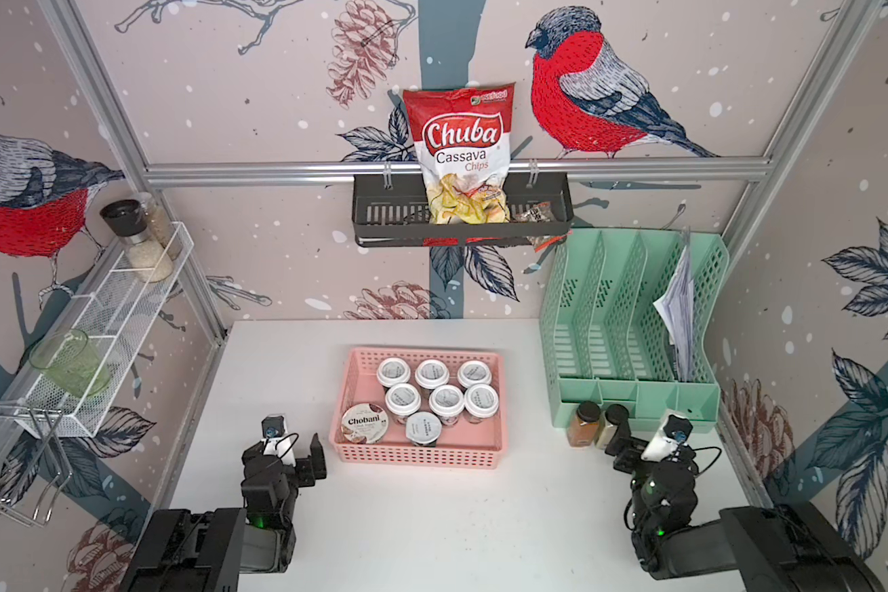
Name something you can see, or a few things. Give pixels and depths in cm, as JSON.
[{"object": "Chobani yogurt cup", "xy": [365, 423], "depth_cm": 99.4}, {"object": "orange spice bottle", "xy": [578, 435], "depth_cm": 97.7}, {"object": "pink plastic basket", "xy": [401, 406], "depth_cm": 99.3}, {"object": "green glass cup", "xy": [68, 356], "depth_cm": 70.3}, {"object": "black lid spice jar", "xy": [127, 218], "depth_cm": 79.6}, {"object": "wire rack hanger", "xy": [11, 460], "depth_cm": 68.5}]
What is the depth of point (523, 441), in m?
1.022
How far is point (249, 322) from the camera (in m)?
1.259
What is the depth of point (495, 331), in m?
1.244
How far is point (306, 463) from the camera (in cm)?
84.1
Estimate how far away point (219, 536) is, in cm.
49.5
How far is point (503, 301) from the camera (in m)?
1.244
